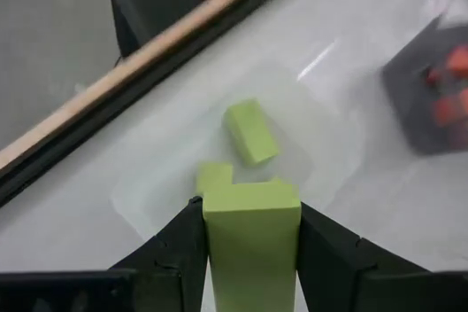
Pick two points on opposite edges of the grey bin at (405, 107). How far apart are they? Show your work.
True size ≈ 13.7 cm
Edges: (443, 28), (443, 152)
Apparent size = 152 − 28 = 124 px
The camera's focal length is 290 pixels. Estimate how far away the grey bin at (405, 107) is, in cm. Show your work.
Distance from the camera = focal length × true size ÷ apparent size = 290 × 13.7 ÷ 124 = 32.0 cm
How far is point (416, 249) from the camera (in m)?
0.315
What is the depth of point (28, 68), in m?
1.123
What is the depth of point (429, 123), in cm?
30.1
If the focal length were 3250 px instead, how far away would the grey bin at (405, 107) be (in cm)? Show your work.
Distance from the camera = focal length × true size ÷ apparent size = 3250 × 13.7 ÷ 124 = 359.1 cm
